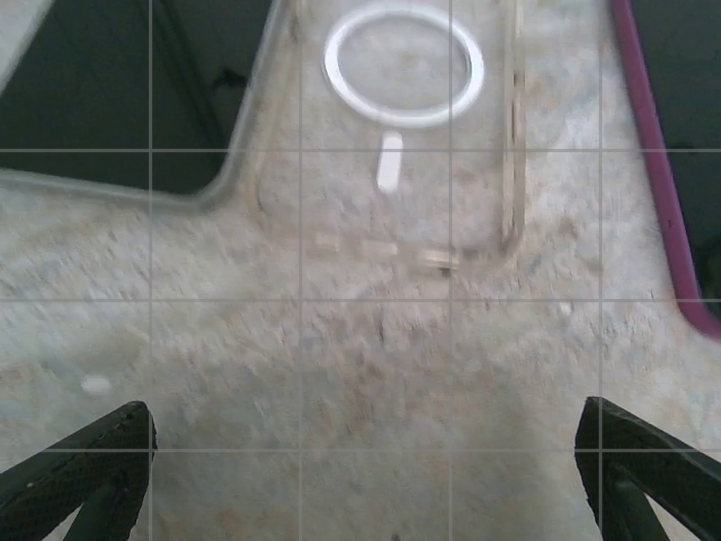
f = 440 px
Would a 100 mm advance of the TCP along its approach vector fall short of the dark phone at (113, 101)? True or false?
False
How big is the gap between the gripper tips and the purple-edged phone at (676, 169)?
120 mm
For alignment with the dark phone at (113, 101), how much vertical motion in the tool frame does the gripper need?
Up by 59 mm
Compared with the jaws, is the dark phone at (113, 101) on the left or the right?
Left
